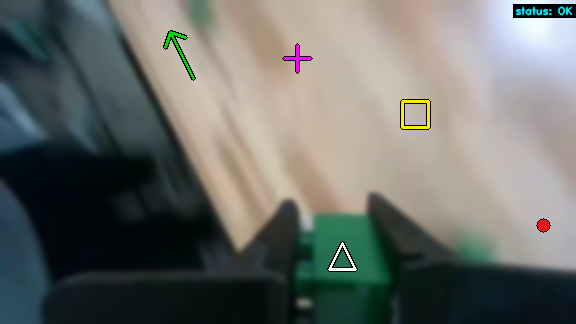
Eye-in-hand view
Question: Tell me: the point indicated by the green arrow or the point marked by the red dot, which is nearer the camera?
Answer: the point marked by the red dot

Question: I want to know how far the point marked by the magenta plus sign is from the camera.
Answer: 34.0cm

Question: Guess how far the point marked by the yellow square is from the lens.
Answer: 27.7cm

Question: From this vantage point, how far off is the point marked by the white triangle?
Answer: 7.6cm

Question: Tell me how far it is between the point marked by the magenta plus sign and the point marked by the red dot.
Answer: 28.4cm

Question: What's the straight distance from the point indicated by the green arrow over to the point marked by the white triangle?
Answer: 49.4cm

